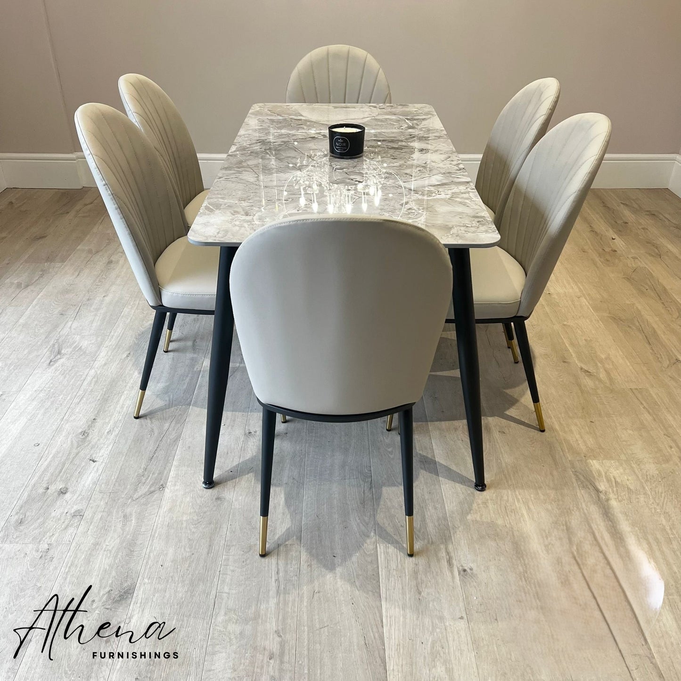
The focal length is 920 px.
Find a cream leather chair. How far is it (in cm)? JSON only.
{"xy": [338, 327], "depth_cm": 204.7}
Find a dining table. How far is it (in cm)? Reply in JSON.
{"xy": [350, 188], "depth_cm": 253.5}
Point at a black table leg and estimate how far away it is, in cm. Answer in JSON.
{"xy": [468, 355], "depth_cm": 249.2}
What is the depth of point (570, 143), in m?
2.544
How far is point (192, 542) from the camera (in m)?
2.451
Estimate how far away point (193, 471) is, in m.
2.665
